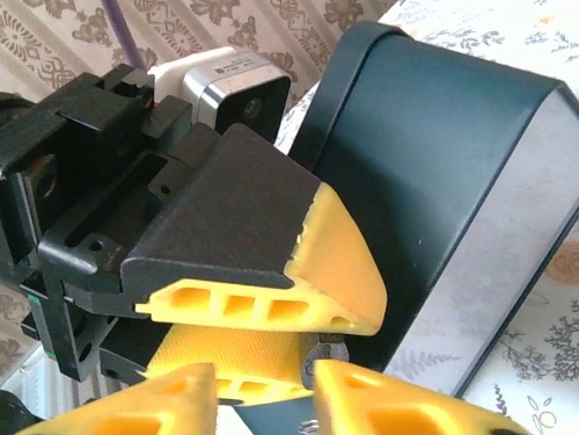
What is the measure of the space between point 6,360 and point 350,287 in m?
0.679

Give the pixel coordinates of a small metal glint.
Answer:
(309, 428)

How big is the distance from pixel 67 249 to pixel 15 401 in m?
0.310

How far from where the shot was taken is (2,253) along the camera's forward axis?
0.350 feet

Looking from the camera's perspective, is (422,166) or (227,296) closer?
(227,296)

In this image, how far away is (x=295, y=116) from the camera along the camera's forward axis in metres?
0.573

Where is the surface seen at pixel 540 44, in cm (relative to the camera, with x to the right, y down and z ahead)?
(21.3, -14.7, 39.3)

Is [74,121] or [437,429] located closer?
[437,429]

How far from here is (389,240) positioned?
0.149m

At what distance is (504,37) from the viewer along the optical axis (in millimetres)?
427

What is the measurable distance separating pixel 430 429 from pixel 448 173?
83mm

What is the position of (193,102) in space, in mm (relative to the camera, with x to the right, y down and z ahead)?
(-36, -43, 167)

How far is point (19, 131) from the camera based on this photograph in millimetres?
96

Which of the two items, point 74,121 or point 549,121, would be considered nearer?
point 74,121

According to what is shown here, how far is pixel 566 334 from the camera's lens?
9.78 inches

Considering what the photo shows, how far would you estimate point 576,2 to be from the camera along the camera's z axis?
39.8cm

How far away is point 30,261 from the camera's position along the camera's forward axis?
11.2 cm

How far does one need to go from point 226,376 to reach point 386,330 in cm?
5.3
